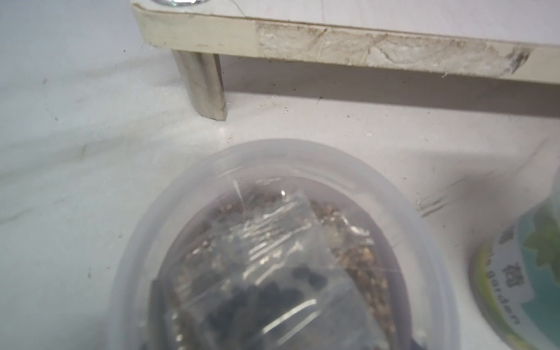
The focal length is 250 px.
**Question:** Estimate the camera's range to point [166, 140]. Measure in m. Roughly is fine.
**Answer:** 0.15 meters, roughly.

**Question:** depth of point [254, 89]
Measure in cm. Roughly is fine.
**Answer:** I'd say 18 centimeters.

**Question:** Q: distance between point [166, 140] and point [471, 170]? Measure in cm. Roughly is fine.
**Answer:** Straight line: 18 centimeters.

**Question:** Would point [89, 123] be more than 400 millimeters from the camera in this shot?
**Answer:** no

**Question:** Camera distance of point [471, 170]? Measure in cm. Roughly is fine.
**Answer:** 15 centimeters.

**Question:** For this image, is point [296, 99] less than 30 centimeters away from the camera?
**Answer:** yes

